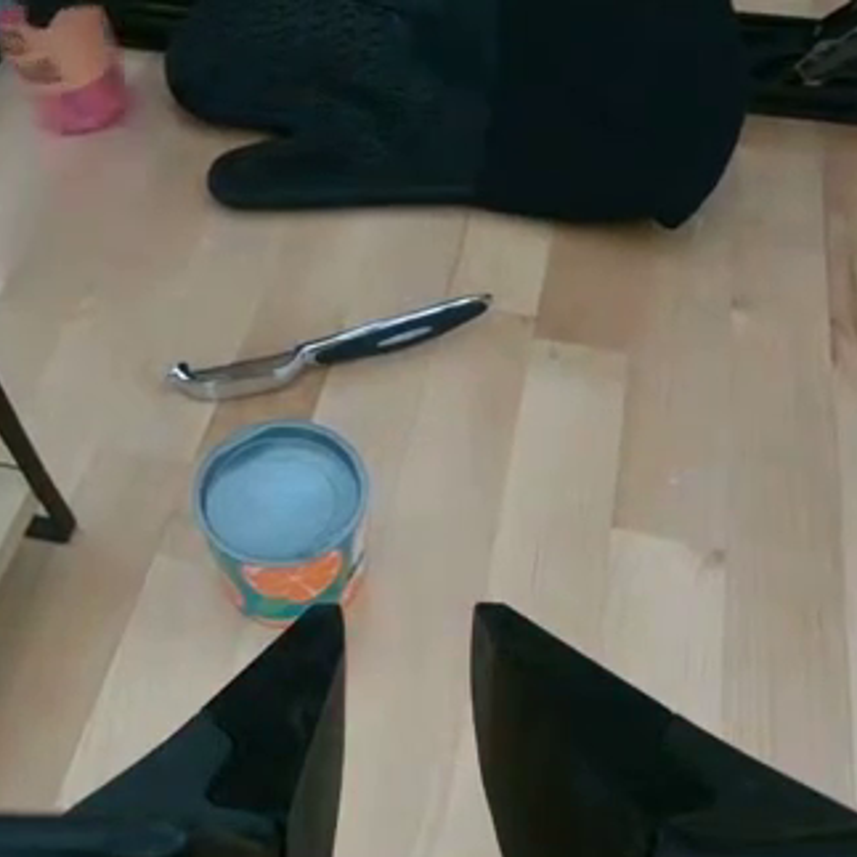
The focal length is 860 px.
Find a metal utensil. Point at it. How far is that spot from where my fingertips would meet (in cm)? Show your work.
Where the fingertips would meet: pixel (403, 637), depth: about 11.0 cm
Metal utensil: pixel (330, 346), depth: about 41.3 cm
Ahead = object depth - fingertip depth = 41.3 - 11.0 = 30.3 cm
Right of the fingertips: about -0.7 cm
Down from the fingertips: about -8.7 cm
Straight-line distance = sqrt(ahead^2 + right^2 + down^2) = sqrt(30.3^2 + (-0.7)^2 + (-8.7)^2) = 31.5 cm
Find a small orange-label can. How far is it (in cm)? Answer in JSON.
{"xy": [282, 518], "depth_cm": 31.9}
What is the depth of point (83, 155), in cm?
52.4
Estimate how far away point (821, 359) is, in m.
0.410
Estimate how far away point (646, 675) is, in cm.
33.2
